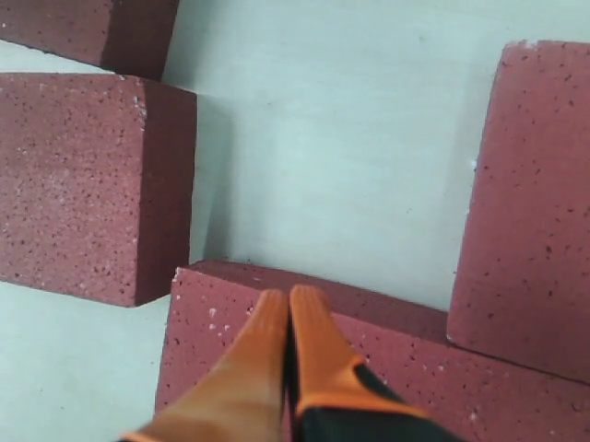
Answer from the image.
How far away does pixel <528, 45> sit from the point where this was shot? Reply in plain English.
Pixel <528, 45> is at a depth of 16.6 centimeters.

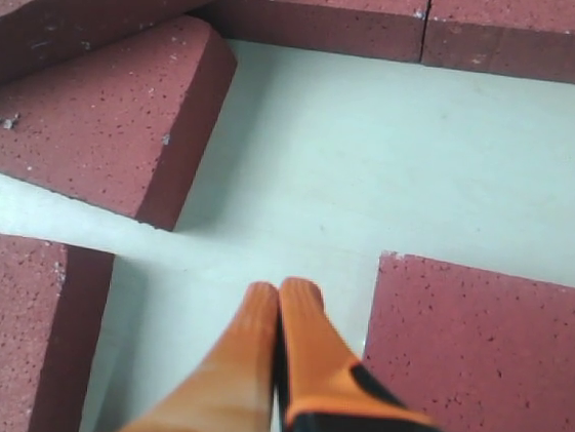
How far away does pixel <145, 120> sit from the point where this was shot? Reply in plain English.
Pixel <145, 120> is at a depth of 27.4 centimeters.

